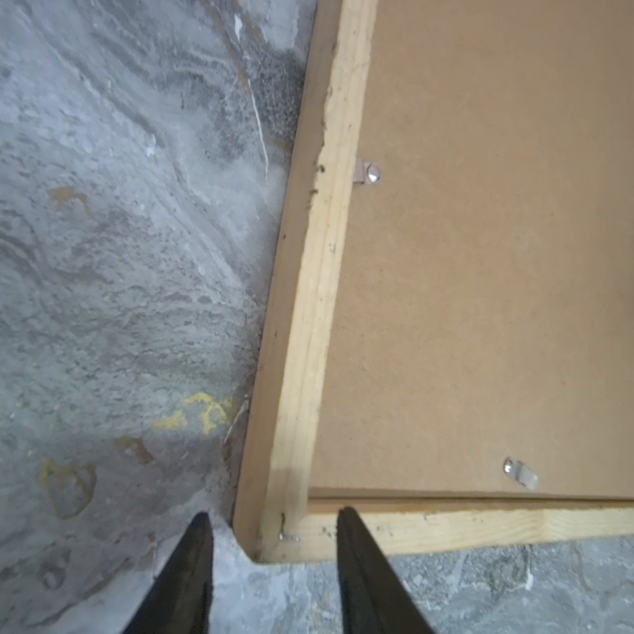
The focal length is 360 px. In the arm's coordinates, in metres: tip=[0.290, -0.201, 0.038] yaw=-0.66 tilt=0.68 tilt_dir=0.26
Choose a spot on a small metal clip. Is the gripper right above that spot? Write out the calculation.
Small metal clip: pixel (515, 467)
Where the gripper would land: (260, 522)
Gap right in the picture ≈ 0.135 m
Gap up in the picture ≈ -0.007 m, after correcting for the viewing angle (in raw pixels, the point is above the landing spot)
Picture right, in the arm's axes = (cos(yaw), sin(yaw)) = (cos(-0.66), sin(-0.66)) = (0.790, -0.613)
Picture up, in the arm's axes = (-sin(yaw), cos(yaw)) = (0.613, 0.790)
Move = gap right × picture right + gap up × picture up = 0.135 × (0.790, -0.613) + (-0.007) × (0.613, 0.790) = (0.102, -0.088) m
New position = tip + move = (0.290, -0.201) + (0.102, -0.088) = (0.392, -0.289) m
Length of the move = √(0.102² + (-0.088)²) = 0.135 m
Lined up (within 0.02 m)? 0.135 ≥ 0.02, so no
